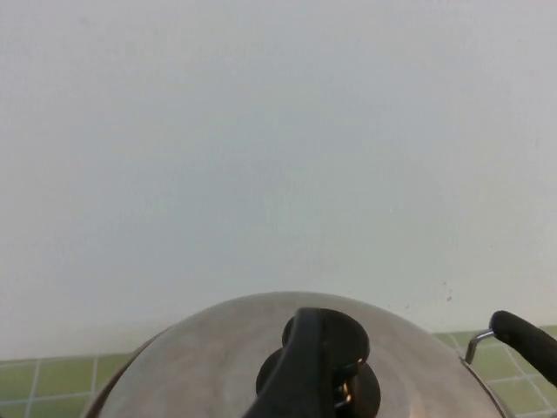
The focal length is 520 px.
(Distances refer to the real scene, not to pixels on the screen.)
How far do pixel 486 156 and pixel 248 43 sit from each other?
0.235 meters

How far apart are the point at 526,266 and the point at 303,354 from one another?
522 millimetres

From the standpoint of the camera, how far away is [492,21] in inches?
16.27

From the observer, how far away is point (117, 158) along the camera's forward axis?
409 mm

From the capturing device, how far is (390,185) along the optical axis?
18.46 inches

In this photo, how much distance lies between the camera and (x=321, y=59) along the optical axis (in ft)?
1.325

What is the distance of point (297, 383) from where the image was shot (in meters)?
0.080

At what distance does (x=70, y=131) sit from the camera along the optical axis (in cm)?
39.2

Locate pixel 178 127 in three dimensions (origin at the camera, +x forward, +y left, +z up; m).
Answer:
(0.407, 0.075, 0.069)

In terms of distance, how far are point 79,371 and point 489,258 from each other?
0.418 m

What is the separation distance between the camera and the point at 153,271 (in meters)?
0.465

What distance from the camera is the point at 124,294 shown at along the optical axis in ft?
1.547

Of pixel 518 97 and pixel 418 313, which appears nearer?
pixel 518 97

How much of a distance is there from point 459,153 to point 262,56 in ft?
0.645

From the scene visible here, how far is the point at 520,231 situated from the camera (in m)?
0.521

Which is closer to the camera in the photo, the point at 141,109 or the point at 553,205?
the point at 141,109

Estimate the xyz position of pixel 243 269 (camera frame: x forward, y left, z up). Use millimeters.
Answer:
(483, 30, -49)

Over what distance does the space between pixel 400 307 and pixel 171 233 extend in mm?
249

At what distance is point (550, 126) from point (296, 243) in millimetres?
246

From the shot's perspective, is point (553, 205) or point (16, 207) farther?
point (553, 205)

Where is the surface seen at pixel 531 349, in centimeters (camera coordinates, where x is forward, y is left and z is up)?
(32.2, -15.5, -8.1)
